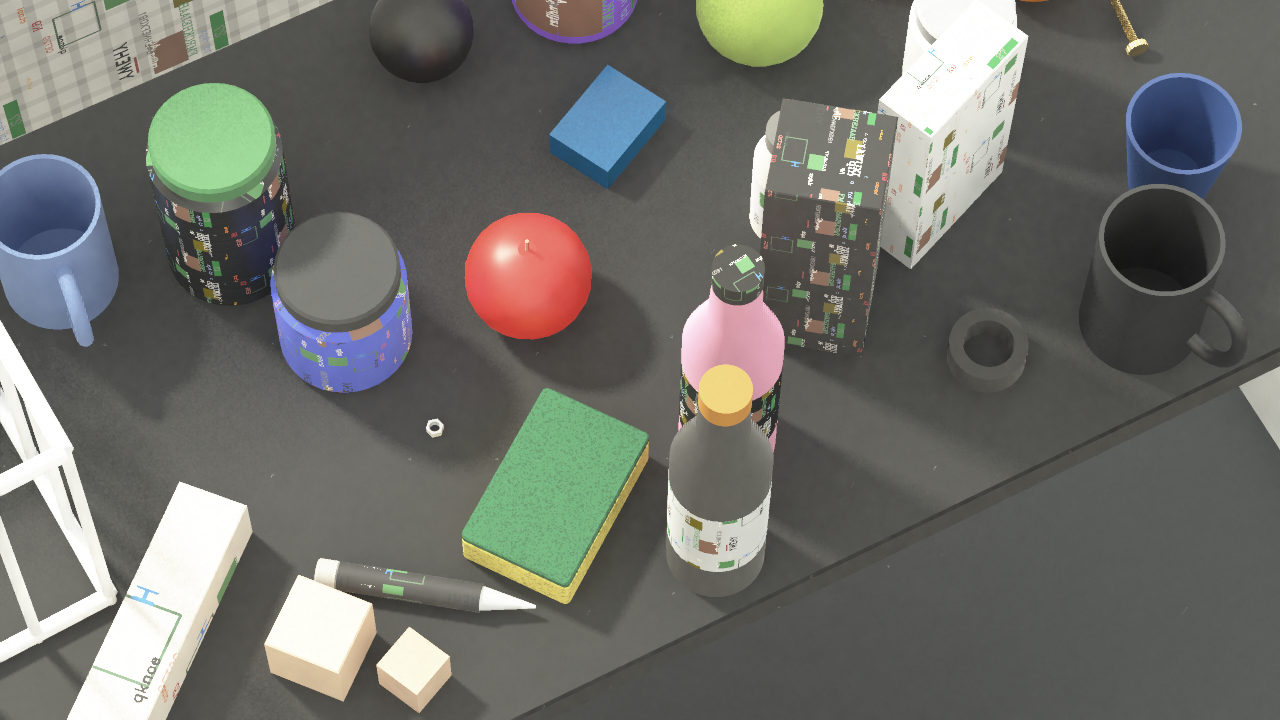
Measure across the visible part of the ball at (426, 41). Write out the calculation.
Real size ≈ 6.4 cm
Opposite edges: (370, 41), (472, 41)
Size in pixels = 472 - 370 = 102 px
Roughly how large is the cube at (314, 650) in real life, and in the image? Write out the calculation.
Real size ≈ 6.2 cm
Opposite edges: (301, 684), (339, 591)
Size in pixels = sqrt((339 - 301)^2 + (684 - 591)^2) = 100 px
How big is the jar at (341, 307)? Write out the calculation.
Real size ≈ 11.5 cm
Opposite edges: (331, 213), (350, 391)
Size in pixels = sqrt((350 - 331)^2 + (391 - 213)^2) = 179 px
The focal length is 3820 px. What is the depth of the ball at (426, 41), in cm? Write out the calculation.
Depth = focal length * real size / size in pixels = 3820 * 6.4 / 102 = 239.7 cm
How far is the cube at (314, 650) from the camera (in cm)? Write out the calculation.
Depth = focal length * real size / size in pixels = 3820 * 6.2 / 100 = 236.8 cm
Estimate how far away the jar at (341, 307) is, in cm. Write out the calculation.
Depth = focal length * real size / size in pixels = 3820 * 11.5 / 179 = 245.4 cm
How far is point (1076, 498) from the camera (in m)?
3.265
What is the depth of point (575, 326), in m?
2.383
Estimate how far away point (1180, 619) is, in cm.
321.7
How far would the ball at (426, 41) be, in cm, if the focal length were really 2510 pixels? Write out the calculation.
Depth = focal length * real size / size in pixels = 2510 * 6.4 / 102 = 157.5 cm
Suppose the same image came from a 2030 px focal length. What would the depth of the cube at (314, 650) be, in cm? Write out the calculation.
Depth = focal length * real size / size in pixels = 2030 * 6.2 / 100 = 125.9 cm
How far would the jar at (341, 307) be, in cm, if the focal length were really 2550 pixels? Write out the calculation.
Depth = focal length * real size / size in pixels = 2550 * 11.5 / 179 = 163.8 cm
